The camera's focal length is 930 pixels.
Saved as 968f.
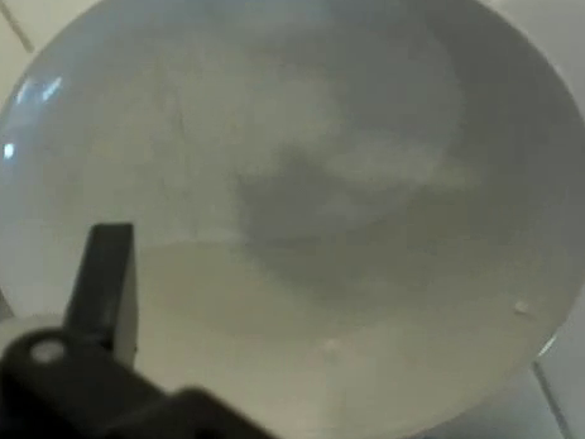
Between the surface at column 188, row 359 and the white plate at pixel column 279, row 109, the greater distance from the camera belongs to the surface at column 188, row 359.
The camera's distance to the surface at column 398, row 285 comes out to 0.367 meters.
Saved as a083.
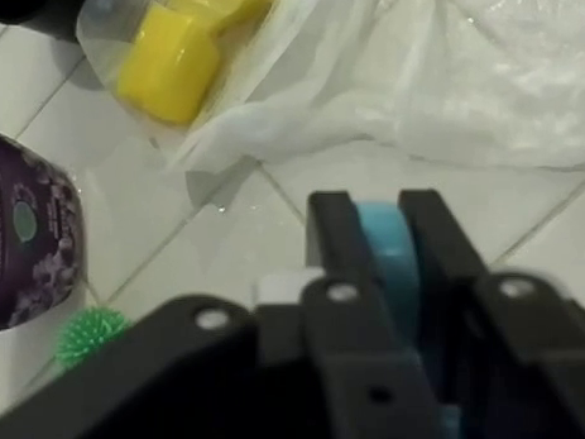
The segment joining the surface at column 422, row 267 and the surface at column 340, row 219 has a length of 0.015 meters.
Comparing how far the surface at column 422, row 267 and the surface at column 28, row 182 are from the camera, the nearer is the surface at column 422, row 267.
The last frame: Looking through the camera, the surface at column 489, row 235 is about 0.378 meters away.
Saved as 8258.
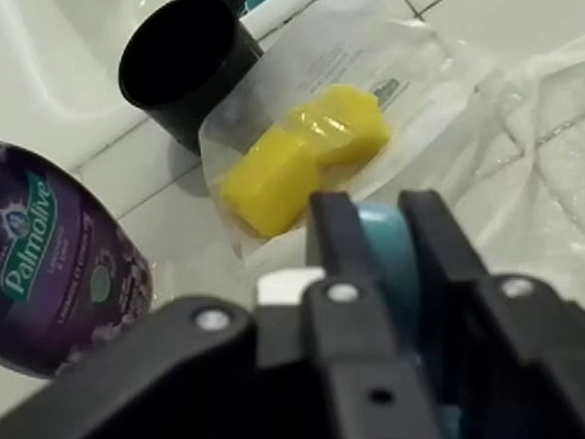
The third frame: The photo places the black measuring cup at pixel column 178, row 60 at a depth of 0.519 meters.
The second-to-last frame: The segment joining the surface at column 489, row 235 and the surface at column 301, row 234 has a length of 0.083 meters.
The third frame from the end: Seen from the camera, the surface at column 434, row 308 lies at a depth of 0.369 meters.
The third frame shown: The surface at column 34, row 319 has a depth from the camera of 0.431 meters.
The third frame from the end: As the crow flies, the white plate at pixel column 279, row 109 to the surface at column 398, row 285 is 0.087 meters.
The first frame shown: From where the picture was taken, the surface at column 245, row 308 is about 0.376 meters away.
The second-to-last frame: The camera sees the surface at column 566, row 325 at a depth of 0.125 meters.
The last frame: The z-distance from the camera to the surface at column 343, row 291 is 0.131 meters.
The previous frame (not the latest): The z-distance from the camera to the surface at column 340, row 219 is 0.157 meters.
